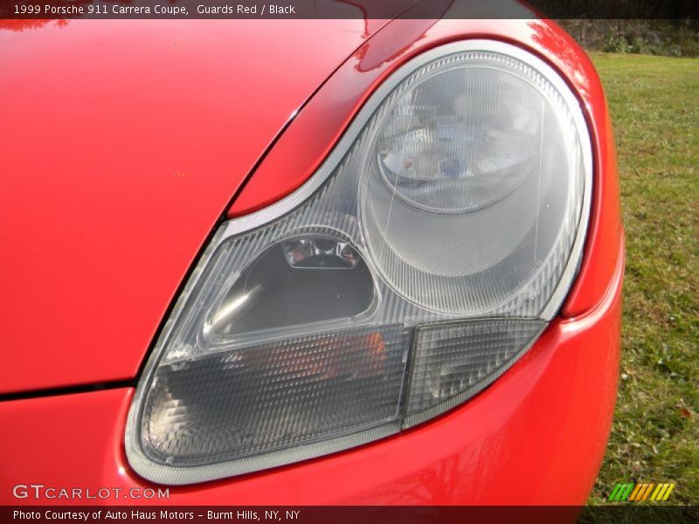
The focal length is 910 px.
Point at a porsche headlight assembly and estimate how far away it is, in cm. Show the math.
Position in the image: (377, 274)
Opposite edges: (147, 477), (573, 99)
Apparent size = √((573 - 147)² + (477 - 99)²) = 570 px
Actual size ≈ 52.0 cm
Distance = focal length · actual size / apparent size = 910 · 52.0 / 570 = 83.0 cm
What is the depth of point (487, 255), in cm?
85.2
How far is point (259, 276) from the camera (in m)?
0.83
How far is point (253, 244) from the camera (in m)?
0.83
